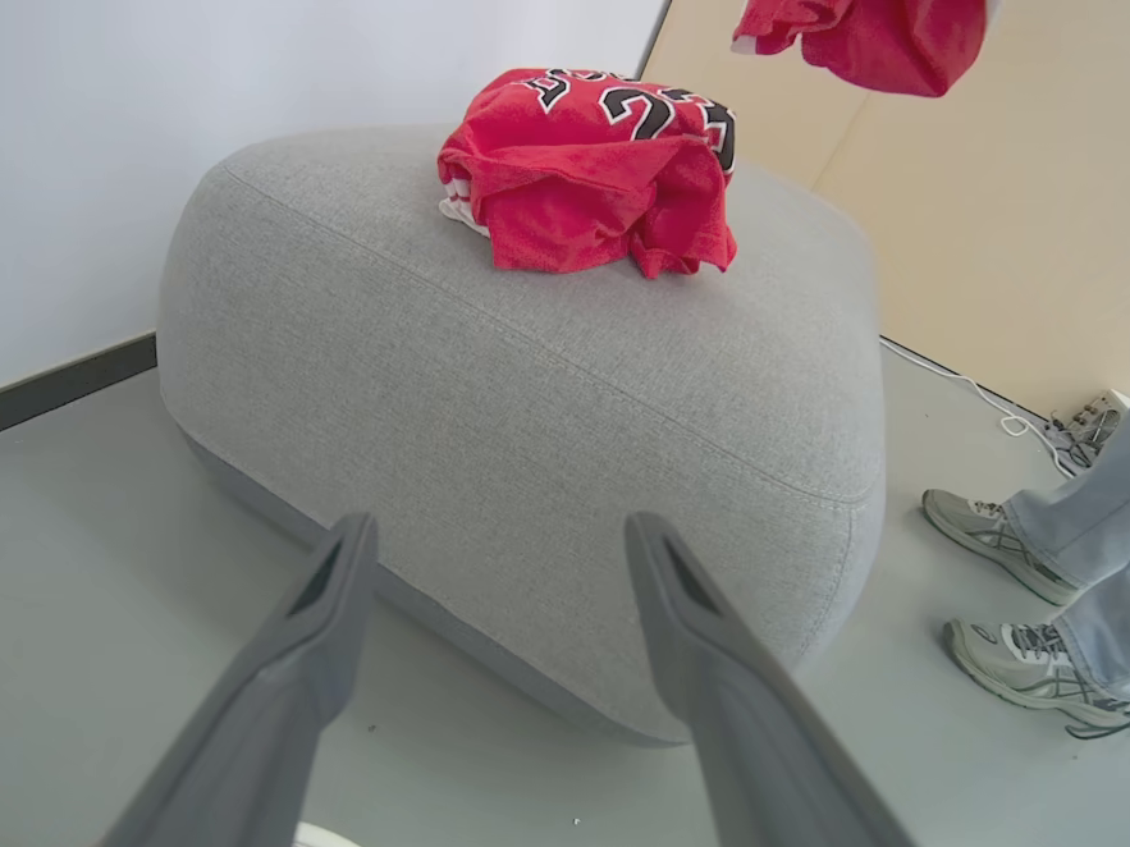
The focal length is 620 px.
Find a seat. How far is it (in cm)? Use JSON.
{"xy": [527, 385], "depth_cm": 36.3}
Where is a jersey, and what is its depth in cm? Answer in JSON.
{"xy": [591, 181], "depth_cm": 34.3}
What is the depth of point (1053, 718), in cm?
75.1
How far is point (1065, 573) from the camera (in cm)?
89.3
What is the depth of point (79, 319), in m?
0.607
